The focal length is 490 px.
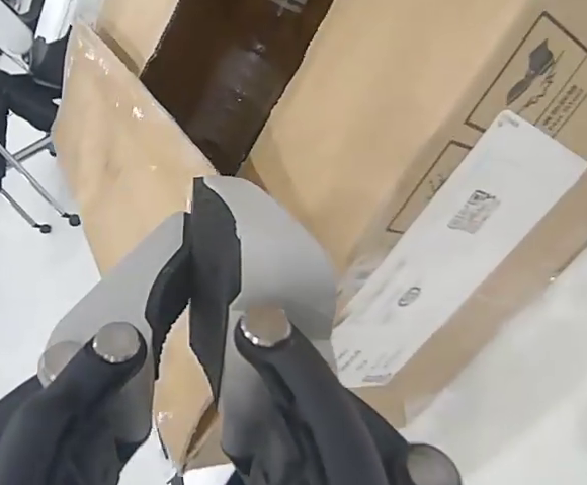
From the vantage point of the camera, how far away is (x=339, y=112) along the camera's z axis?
0.583ft

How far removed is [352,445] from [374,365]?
162 millimetres

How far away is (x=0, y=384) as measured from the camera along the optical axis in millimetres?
2962

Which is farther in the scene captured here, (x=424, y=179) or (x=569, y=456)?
(x=569, y=456)

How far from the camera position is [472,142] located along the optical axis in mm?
157

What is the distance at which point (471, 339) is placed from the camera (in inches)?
10.55

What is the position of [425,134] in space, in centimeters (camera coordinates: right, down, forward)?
(3.8, -3.2, 14.9)

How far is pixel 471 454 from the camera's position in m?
0.290

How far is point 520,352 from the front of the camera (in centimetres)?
27.5

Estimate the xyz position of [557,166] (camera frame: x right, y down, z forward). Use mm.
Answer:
(94, -28, 190)

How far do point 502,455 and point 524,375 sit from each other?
0.145ft

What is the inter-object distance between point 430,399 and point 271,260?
24.1cm

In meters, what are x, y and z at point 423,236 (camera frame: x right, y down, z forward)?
(0.044, -0.003, 0.179)

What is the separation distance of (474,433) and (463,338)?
0.216ft

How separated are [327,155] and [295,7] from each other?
218mm

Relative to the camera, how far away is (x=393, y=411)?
28.5 cm

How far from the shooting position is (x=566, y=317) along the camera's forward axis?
26.1 centimetres

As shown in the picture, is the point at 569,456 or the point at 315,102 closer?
the point at 315,102

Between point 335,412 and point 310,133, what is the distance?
0.130m

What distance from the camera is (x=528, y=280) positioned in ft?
0.818
